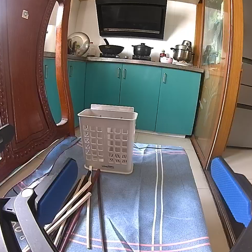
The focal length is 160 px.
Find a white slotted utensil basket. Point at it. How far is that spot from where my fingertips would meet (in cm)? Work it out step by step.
Where the fingertips would meet: at (146, 157), depth ≈ 12.9 cm
White slotted utensil basket: at (109, 142), depth ≈ 37.8 cm
Ahead = object depth - fingertip depth = 37.8 - 12.9 = 24.9 cm
Right of the fingertips ≈ -9.0 cm
Down from the fingertips ≈ 3.3 cm
Distance = √(ahead² + right² + down²) = √(24.9² + (-9.0)² + 3.3²) = 26.7 cm
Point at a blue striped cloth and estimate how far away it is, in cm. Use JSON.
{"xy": [163, 193], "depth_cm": 32.9}
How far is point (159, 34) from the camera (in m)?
1.85
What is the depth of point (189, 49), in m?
1.82
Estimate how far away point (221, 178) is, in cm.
9.3
